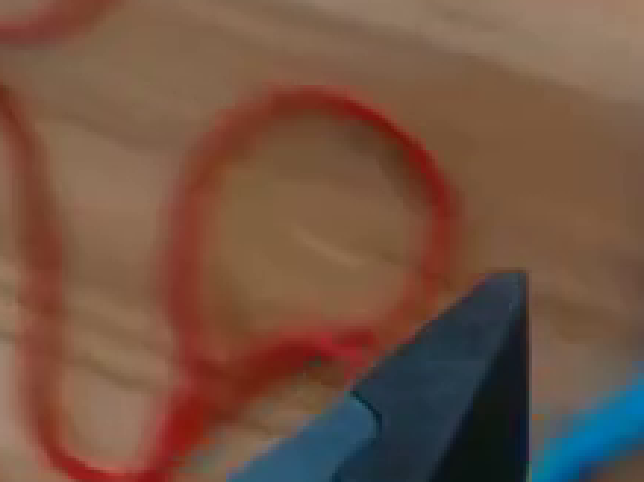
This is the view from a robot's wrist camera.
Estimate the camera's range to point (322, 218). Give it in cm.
approximately 14.9 cm
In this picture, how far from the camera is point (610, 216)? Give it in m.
approximately 0.142 m
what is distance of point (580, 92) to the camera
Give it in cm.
approximately 14.0 cm
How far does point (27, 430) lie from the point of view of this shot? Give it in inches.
approximately 6.3 in
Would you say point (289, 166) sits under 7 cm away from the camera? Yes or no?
no
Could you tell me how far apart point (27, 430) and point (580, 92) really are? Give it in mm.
approximately 97 mm
